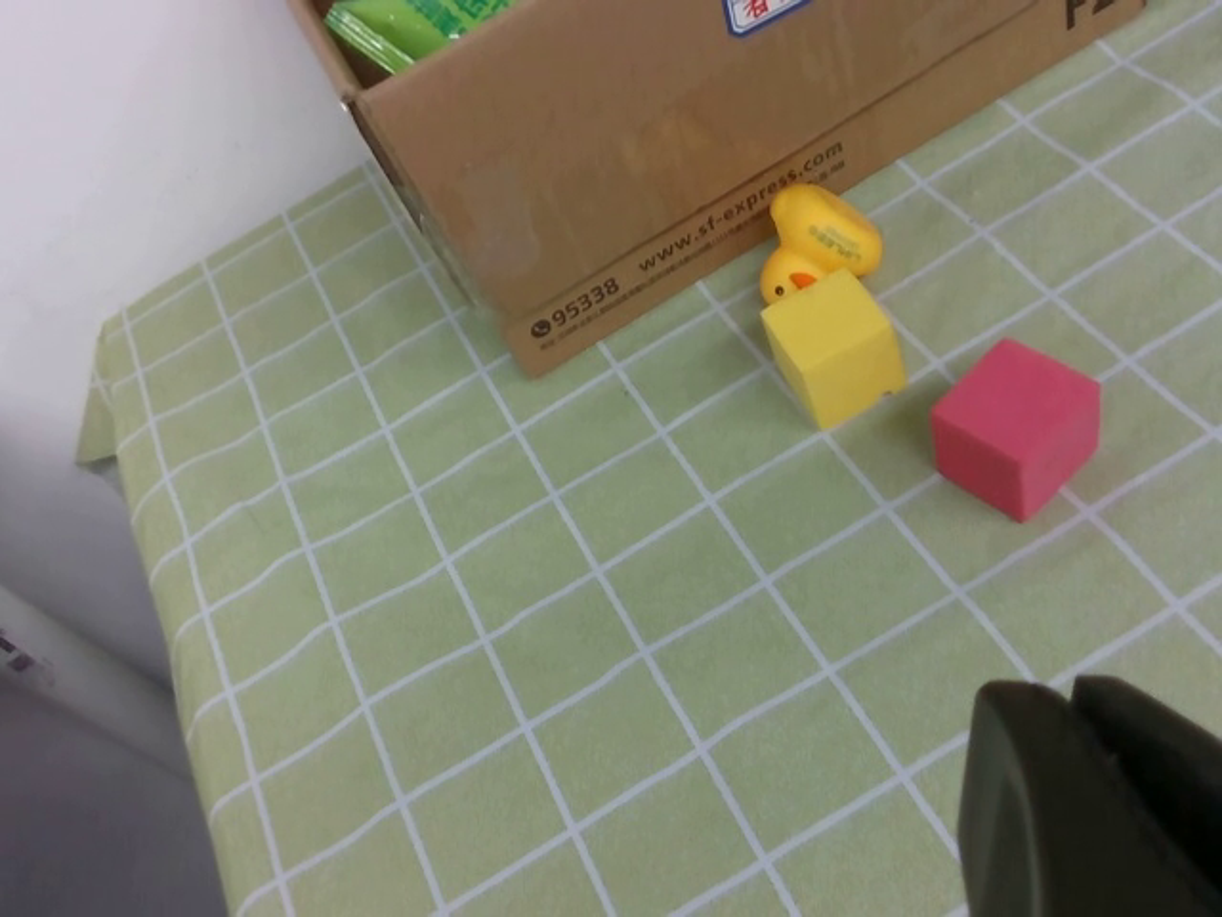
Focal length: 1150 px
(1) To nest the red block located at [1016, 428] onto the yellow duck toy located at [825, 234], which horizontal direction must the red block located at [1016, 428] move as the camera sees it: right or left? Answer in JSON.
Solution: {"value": "left"}
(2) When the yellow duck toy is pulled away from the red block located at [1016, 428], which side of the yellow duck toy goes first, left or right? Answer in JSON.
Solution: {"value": "left"}
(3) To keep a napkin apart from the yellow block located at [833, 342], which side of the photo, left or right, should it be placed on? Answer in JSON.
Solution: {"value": "left"}
